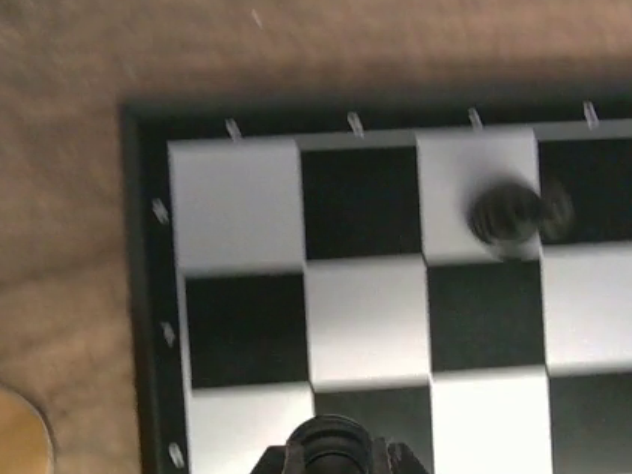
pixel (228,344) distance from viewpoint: 15.2 cm
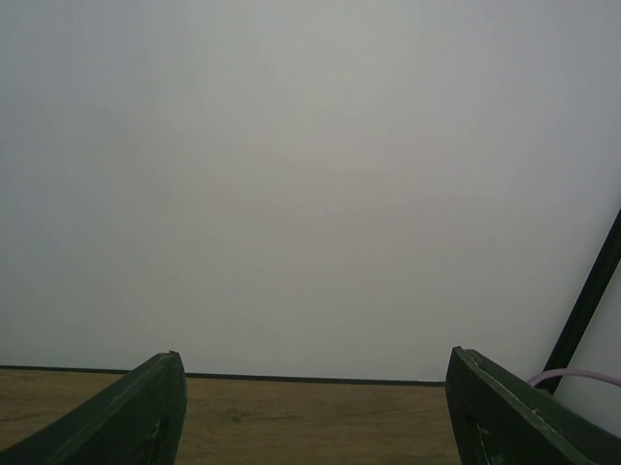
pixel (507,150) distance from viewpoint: 69.1 cm
